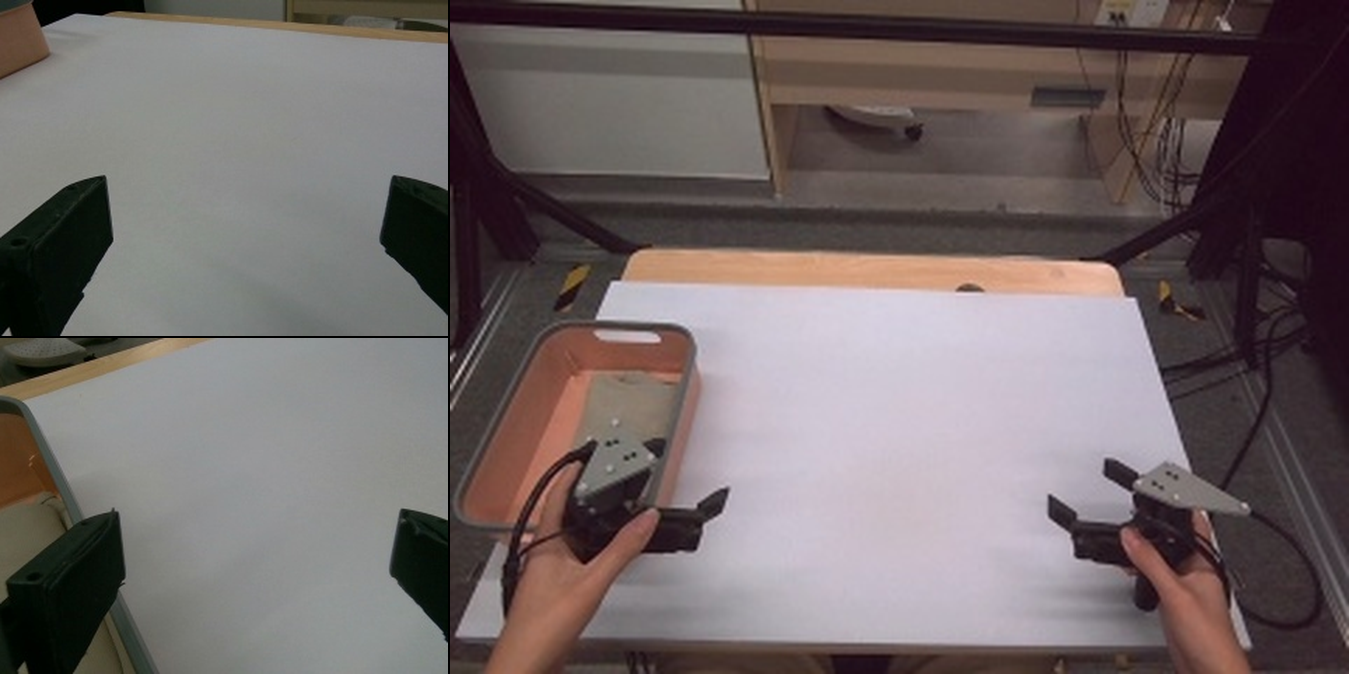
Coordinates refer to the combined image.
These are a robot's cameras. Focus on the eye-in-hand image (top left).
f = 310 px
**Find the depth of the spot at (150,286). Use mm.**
161mm or so.

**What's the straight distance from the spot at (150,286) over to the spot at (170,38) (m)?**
It comes to 0.393m.

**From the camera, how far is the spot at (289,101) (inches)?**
Around 11.2in.

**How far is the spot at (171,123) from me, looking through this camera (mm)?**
It's roughly 277mm from the lens.

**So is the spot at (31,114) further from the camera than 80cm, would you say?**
No

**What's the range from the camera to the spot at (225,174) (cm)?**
It's roughly 21.9cm from the lens.

